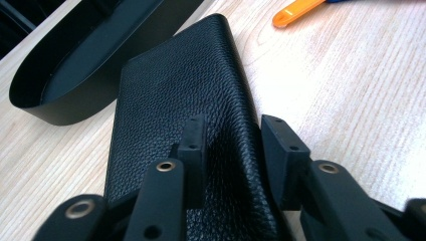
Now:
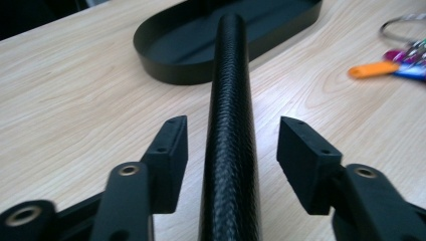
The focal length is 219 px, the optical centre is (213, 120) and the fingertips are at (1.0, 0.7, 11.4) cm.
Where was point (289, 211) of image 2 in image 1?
out of view
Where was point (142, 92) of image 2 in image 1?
[37, 148]
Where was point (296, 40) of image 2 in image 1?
[207, 5]
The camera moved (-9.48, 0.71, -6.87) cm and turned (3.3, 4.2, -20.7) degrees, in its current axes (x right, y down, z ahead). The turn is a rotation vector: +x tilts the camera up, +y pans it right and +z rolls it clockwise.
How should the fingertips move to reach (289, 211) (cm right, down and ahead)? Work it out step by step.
Same point in image 1: out of view, so can't triangulate
Depth by eye ≈ 16.0 cm
Right of the camera = (x − centre x) × depth / focal length = (289 − 213) × 16.0 / 219 = 5.6 cm
Down from the camera = (y − centre y) × depth / focal length = (211 − 120) × 16.0 / 219 = 6.6 cm
From the fingertips = (right, down, depth) − fingertips = (5.6, 6.6, 16.0) − (1.0, 0.7, 11.4) = (4.6, 5.9, 4.6) cm
Would closing now pinch that exact spot? no
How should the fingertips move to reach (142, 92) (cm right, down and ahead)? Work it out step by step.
Same point in image 1: (37, 148)
Lens distortion: small
Without the rotation = (37, 148) rotated by (-3.3, -4.2, 20.7) degrees = (8, 91)
Parallax in x = 8 − 142 = -134 px
Pixels from centre = 8 − 213 = -205 px
Depth = (focal length × move right − pixels from centre × move ahead) / parallax = (219 × (-9.48) − (-205) × (-6.87)) / (-134) = (-2076.12 − 1408.35) / (-134) = -3484.47 / (-134) = 26.0 cm
Right of the camera = (x − centre x) × depth / focal length = (142 − 213) × 26.0 / 219 = -8.4 cm
Down from the camera = (y − centre y) × depth / focal length = (92 − 120) × 26.0 / 219 = -3.3 cm
From the fingertips = (right, down, depth) − fingertips = (-8.4, -3.3, 26.0) − (1.0, 0.7, 11.4) = (-9.4, -4.0, 14.6) cm
Would closing now pinch that exact spot? no
